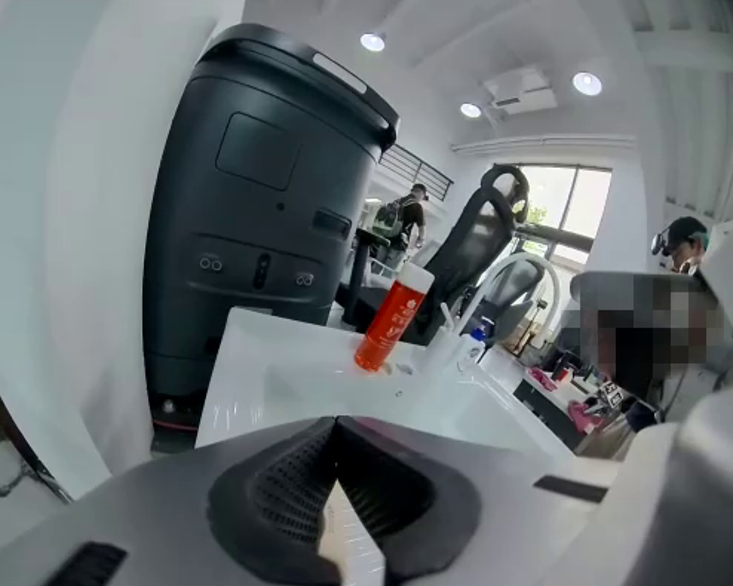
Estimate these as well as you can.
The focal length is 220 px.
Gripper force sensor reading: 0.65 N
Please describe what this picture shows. The picture shows a bright, high-ceilinged indoor space seen from a gripper's camera, with a white sink and an orange-red bottle in front, a tall dark machine to the left, and people and black chairs in the background.
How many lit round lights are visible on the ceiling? Three lights
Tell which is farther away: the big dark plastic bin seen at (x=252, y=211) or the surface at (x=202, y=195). big dark plastic bin seen at (x=252, y=211)
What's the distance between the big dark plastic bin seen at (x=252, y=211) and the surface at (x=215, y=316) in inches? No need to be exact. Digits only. 10
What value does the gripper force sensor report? The gripper force sensor reports 0.65 N.
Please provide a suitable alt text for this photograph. A gripper faces a white basin holding a red bottle, with a large dark machine and office chairs beyond it.
